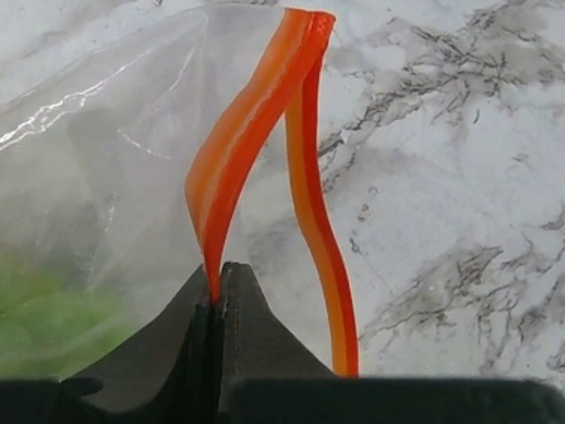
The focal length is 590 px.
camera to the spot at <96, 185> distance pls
29 centimetres
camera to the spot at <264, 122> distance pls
13 centimetres
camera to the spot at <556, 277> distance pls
41 centimetres
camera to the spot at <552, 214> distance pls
41 centimetres
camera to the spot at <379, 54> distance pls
37 centimetres
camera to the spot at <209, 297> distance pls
12 centimetres
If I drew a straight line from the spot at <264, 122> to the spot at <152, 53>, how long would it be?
20 centimetres
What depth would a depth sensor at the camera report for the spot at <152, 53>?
31 centimetres
